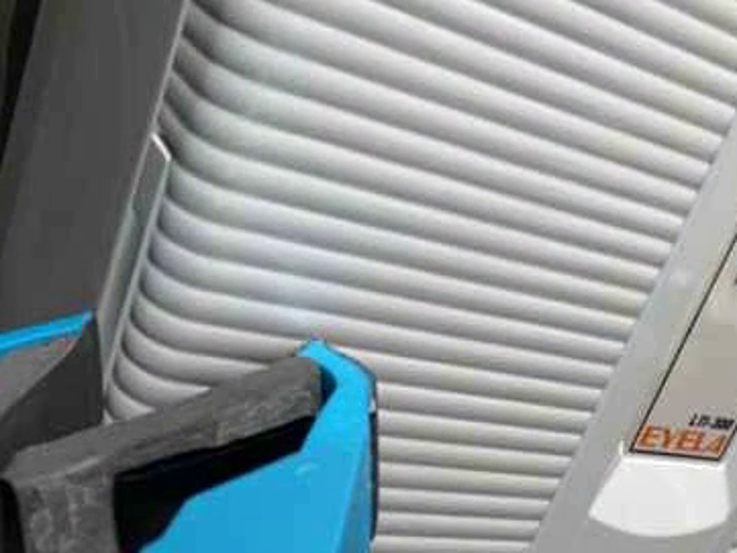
(1) quick q: the ribbed incubator door near (x=462, y=170) under 40 centimetres from the cam? Yes or no?
Solution: yes
(2) quick q: the surface at (x=593, y=190) under 16 centimetres from the cam? Yes or no?
Solution: no
(3) quick q: the surface at (x=401, y=376) under 35 centimetres from the cam? Yes or no?
Solution: yes
(4) quick q: the surface at (x=680, y=229) under 10 centimetres from the cam? Yes or no?
Solution: no
(5) quick q: the surface at (x=609, y=356) under 10 centimetres from the cam? Yes or no?
Solution: no
